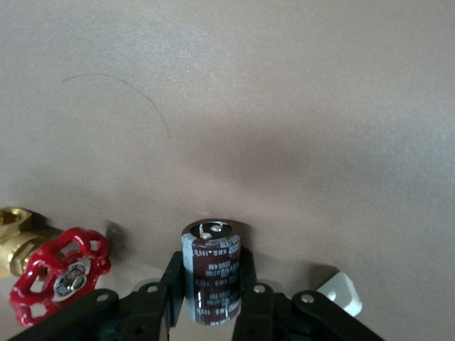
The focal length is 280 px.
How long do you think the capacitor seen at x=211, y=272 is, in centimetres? I'd guess 5.2 centimeters.
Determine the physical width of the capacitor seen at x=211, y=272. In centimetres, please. It measures about 2.7 centimeters.
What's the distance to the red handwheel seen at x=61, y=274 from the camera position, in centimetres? Approximately 12.8 centimeters.
